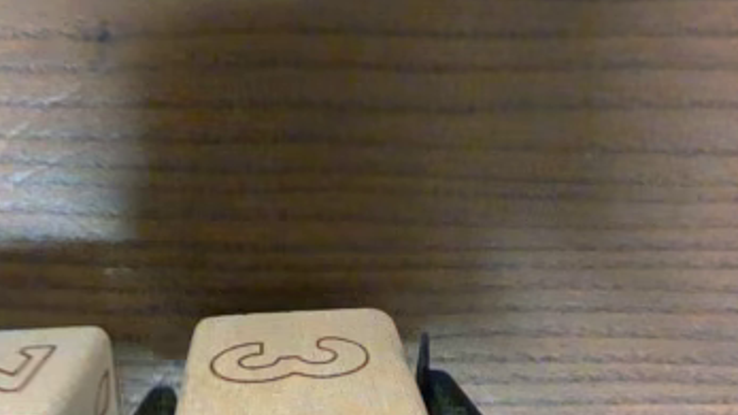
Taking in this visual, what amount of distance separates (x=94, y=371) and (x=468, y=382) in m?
0.06

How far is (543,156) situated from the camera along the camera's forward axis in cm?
11.0

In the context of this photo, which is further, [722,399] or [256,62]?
[722,399]

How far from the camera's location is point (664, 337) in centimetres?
11.8

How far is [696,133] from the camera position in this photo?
113 mm

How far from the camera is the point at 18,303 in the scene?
0.334ft

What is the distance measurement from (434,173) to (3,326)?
0.234 feet

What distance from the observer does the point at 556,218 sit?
0.11m

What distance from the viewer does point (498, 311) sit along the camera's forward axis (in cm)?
11.3

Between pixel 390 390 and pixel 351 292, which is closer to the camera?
pixel 390 390

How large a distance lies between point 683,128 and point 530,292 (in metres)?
0.03

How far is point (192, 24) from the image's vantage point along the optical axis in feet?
0.32

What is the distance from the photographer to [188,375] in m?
0.09

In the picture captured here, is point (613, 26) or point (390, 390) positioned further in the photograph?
point (613, 26)

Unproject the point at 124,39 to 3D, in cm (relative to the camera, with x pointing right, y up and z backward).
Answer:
(-3.6, 2.5, -9.8)

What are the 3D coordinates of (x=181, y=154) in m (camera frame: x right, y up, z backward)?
(-0.028, 0.008, -0.102)

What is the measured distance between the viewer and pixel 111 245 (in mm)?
102

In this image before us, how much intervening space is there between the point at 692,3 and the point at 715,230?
3.5cm

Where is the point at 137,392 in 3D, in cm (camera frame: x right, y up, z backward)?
(-3.7, -3.0, -10.7)

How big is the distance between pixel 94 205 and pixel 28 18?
29mm

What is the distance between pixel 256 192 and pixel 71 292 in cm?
3.3
